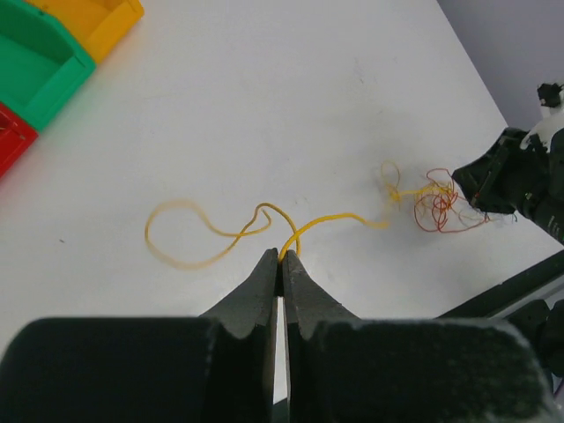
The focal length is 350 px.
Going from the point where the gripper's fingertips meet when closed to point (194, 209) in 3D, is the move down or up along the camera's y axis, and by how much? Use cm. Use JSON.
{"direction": "up", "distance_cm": 2.7}

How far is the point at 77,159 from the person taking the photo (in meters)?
0.438

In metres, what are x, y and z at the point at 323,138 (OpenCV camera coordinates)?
(0.064, -0.125, 0.555)

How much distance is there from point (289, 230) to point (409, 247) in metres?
0.197

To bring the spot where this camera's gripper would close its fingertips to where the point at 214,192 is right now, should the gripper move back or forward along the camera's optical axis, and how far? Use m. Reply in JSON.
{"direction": "forward", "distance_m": 0.327}

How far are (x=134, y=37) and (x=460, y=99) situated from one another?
1.957 feet

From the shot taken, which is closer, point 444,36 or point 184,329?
point 184,329

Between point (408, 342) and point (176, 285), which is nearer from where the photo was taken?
point (408, 342)

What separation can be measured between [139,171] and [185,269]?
14.4 cm

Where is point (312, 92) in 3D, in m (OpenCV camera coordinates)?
(0.047, -0.207, 0.577)

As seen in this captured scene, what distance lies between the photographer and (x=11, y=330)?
1.201 feet

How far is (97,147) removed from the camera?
0.450m

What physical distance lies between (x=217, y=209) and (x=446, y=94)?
0.507 meters

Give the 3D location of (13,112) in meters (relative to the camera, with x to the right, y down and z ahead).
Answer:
(-0.304, -0.118, 0.384)

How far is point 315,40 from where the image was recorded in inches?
24.22

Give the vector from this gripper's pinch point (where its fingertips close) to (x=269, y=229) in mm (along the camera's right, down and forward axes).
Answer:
(-19, 0, 333)

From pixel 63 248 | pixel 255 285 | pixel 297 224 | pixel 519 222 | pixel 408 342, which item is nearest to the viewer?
pixel 408 342

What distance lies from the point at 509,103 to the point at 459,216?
1.088 feet

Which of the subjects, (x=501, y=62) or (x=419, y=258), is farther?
(x=501, y=62)

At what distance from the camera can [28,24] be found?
1.366ft

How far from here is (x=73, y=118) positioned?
452mm

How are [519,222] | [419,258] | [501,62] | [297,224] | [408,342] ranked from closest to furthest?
[408,342] < [297,224] < [419,258] < [519,222] < [501,62]

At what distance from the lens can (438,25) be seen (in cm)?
72.8

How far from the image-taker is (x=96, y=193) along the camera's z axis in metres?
0.432

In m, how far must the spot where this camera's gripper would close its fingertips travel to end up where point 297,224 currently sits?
0.347

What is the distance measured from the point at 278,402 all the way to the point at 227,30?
0.596 m

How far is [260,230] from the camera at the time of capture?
18.82 inches
